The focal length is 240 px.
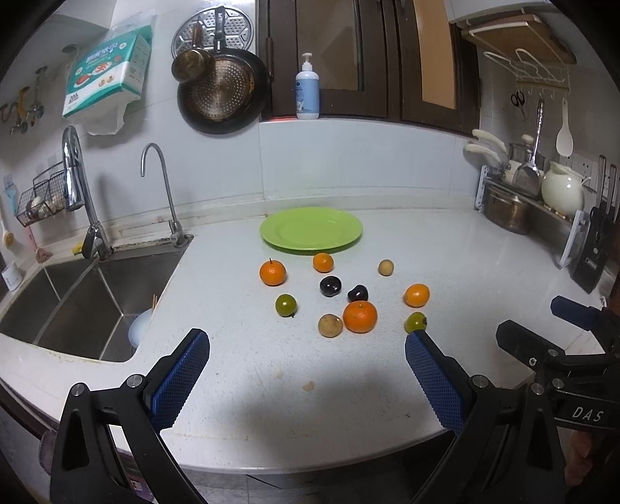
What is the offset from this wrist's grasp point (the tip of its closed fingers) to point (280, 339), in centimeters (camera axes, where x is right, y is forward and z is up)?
(-3.2, 14.2, -5.7)

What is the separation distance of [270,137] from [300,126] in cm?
7.9

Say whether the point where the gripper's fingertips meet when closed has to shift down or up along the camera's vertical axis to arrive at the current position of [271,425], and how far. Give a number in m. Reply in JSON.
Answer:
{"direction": "down", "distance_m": 0.114}

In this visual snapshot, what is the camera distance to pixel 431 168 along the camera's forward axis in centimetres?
60.8

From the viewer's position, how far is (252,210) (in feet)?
1.967

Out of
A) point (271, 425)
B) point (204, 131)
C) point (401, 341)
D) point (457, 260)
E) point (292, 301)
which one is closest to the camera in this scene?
point (271, 425)

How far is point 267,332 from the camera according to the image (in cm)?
28.4

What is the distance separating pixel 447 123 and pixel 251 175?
25.66 inches

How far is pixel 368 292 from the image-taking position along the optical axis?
342 mm

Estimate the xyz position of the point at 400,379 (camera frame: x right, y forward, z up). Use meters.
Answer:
(0.098, 0.217, -0.123)

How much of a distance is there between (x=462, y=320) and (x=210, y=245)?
0.492m

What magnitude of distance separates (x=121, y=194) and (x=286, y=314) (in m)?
0.617

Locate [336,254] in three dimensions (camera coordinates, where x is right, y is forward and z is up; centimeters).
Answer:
(5.3, 43.6, 1.6)

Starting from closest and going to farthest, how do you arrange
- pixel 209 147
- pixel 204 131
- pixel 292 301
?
pixel 292 301 < pixel 204 131 < pixel 209 147

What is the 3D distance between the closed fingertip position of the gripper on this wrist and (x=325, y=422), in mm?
125

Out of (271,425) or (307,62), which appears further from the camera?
(307,62)

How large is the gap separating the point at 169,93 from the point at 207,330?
56.5cm

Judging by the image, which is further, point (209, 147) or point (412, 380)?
point (209, 147)

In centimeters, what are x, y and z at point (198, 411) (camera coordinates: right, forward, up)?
(-10.9, 18.7, -14.8)

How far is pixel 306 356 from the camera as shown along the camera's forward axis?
252 mm

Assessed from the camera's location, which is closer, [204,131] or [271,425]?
[271,425]

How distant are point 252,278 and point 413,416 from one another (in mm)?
304

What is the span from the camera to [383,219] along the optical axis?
0.581 meters

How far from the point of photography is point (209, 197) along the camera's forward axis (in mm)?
577

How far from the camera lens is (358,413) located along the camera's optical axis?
18.9cm

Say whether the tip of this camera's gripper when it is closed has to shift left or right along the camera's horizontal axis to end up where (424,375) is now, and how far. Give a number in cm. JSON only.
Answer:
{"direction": "right", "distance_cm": 5.0}

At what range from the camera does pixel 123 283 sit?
1.707 ft
